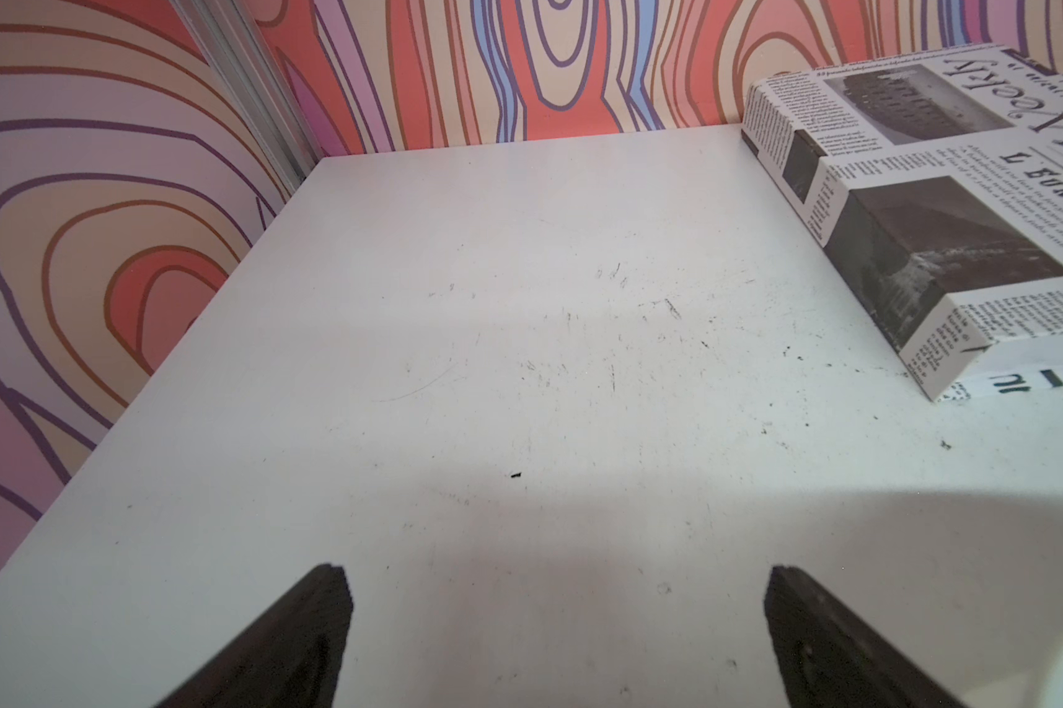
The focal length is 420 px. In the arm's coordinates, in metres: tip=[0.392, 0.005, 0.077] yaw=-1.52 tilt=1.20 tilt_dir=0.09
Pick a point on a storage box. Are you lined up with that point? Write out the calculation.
Storage box: at (970, 180)
Where the gripper would land if lowered straight down: (588, 647)
Offset right in the image ≈ 0.210 m
Offset up in the image ≈ 0.183 m
Image right, in the arm's axes = (cos(yaw), sin(yaw)) = (cos(-1.52), sin(-1.52)) = (0.051, -0.999)
Image up, in the arm's axes = (-sin(yaw), cos(yaw)) = (0.999, 0.051)
Move = offset right * image right + offset up * image up = 0.210 * (0.051, -0.999) + 0.183 * (0.999, 0.051) = (0.194, -0.200) m
Target = tip + move = (0.392, 0.005) + (0.194, -0.200) = (0.586, -0.195) m
Distance to move = sqrt(0.194^2 + (-0.200)^2) = 0.279 m
Lined up (within 0.02 m)? 0.279 >= 0.02, so no
